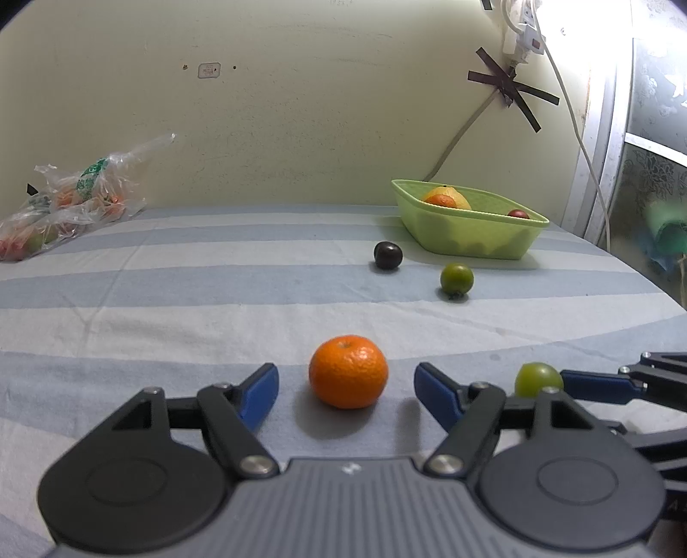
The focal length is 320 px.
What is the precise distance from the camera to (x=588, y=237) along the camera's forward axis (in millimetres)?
587

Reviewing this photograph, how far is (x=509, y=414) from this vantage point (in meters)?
0.087

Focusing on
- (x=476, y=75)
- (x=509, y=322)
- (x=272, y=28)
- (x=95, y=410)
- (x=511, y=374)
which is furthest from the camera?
(x=476, y=75)

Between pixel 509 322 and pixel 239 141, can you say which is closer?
pixel 509 322

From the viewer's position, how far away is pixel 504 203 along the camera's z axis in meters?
0.408

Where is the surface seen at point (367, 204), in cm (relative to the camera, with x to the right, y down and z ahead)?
(2.8, -15.1, 51.7)

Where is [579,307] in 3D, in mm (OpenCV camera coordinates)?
(224, 12, 255)

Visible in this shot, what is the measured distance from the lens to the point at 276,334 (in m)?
0.196

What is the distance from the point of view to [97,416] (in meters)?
0.120

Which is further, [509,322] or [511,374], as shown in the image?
[509,322]

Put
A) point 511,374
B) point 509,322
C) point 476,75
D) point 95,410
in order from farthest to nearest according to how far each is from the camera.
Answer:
point 476,75, point 509,322, point 511,374, point 95,410

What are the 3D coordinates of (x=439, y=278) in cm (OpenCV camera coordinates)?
(7.8, -1.5, 27.6)

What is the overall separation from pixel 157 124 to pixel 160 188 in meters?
0.104

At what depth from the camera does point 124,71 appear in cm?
29.8

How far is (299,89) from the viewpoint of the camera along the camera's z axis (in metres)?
0.395

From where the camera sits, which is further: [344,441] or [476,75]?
[476,75]

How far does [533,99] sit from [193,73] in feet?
1.958

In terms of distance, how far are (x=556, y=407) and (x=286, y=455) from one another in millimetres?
109

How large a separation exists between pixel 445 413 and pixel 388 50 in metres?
0.501

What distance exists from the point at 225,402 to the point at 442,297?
7.87 inches

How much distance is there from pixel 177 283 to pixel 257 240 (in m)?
0.109

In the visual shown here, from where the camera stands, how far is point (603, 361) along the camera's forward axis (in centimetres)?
18.9

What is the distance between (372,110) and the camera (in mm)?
434
